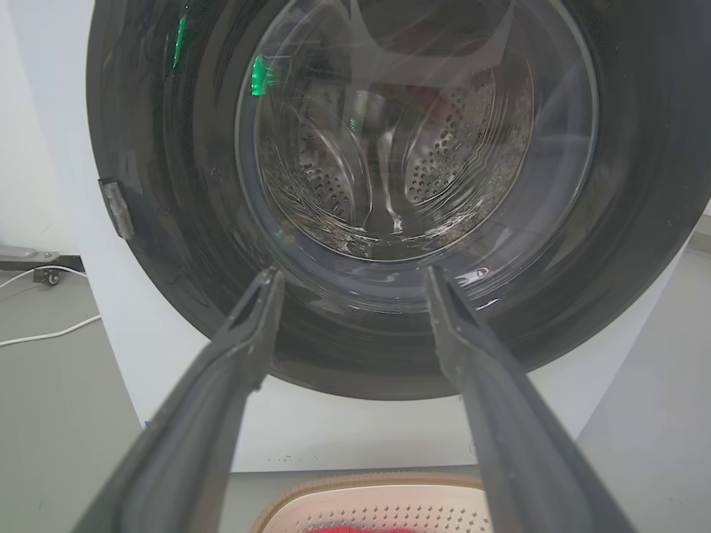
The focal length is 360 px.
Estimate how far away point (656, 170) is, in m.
0.292
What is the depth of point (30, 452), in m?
0.560
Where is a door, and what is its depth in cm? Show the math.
Pixel: (149, 186)
Edge pixels: (104, 200), (708, 200)
Span in the image = 708 − 104 = 604 px
Real span ≈ 49.1 cm
Distance from the camera = focal length × real span / span in the image = 360 × 49.1 / 604 = 29.3 cm
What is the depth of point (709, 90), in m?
0.255
